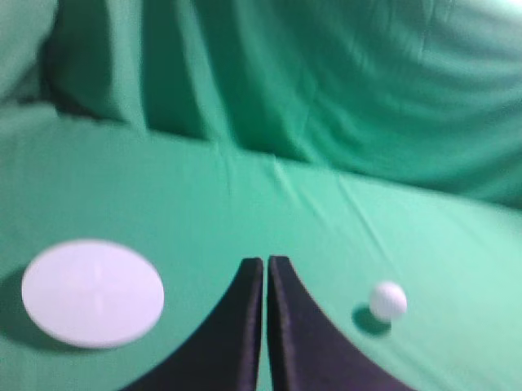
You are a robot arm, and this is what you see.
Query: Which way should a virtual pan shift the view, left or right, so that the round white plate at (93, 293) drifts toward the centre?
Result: Left
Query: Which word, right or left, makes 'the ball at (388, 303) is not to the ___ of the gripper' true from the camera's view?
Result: Left
